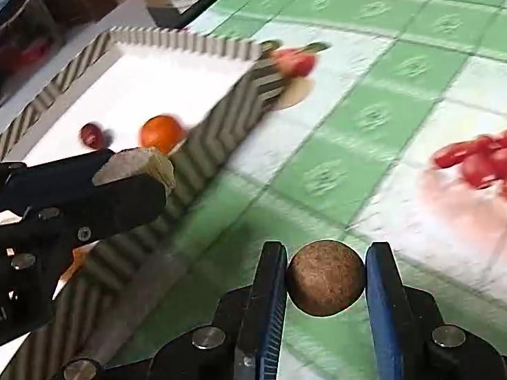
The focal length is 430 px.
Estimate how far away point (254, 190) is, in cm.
23.9
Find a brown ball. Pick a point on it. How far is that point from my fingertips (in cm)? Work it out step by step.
Where the fingertips would meet: at (321, 266), depth ≈ 12.9 cm
Brown ball: at (327, 270), depth ≈ 11.1 cm
Forward = object depth - fingertip depth = 11.1 - 12.9 = -1.8 cm
Right of the fingertips ≈ 0.2 cm
Down from the fingertips ≈ -0.4 cm
Total distance = √(forward² + right² + down²) = √((-1.8)² + 0.2² + (-0.4)²) = 1.9 cm
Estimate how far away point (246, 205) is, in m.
0.233
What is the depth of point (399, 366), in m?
0.073
